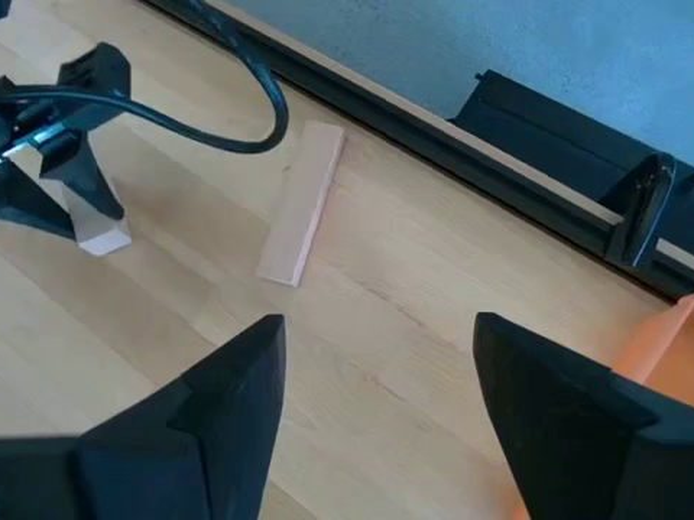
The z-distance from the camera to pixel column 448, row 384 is 13 inches.
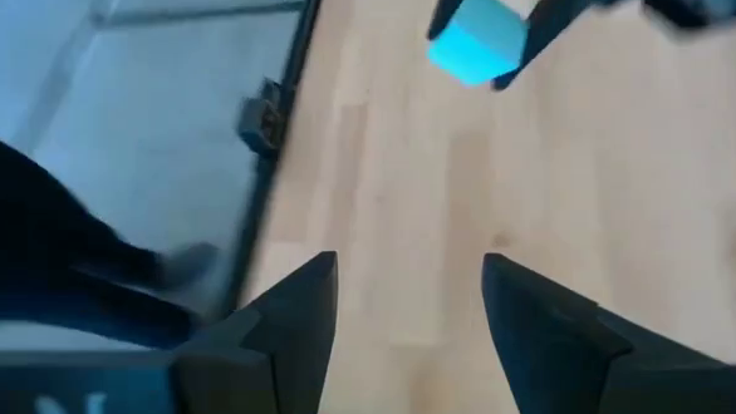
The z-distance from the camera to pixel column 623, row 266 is 14 inches.
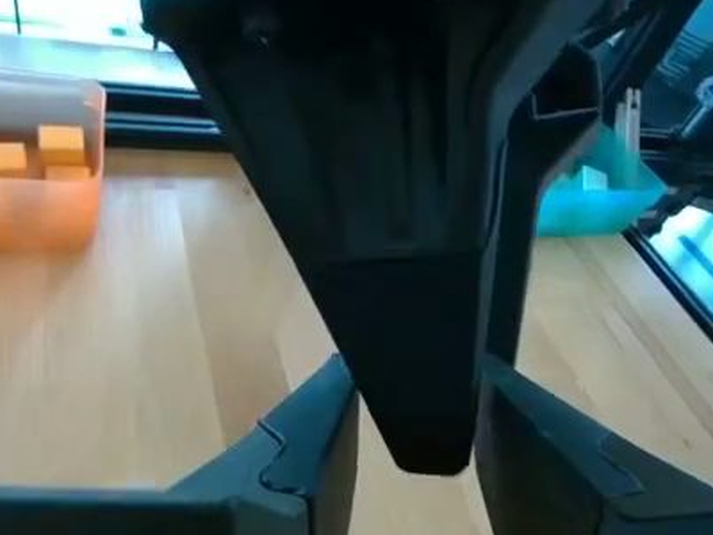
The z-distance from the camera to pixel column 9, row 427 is 12 inches.
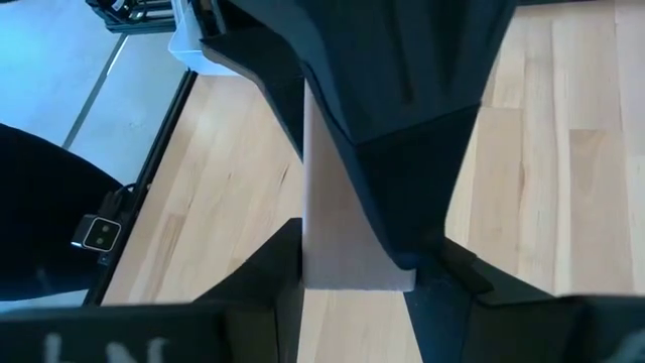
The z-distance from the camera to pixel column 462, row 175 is 15 inches.
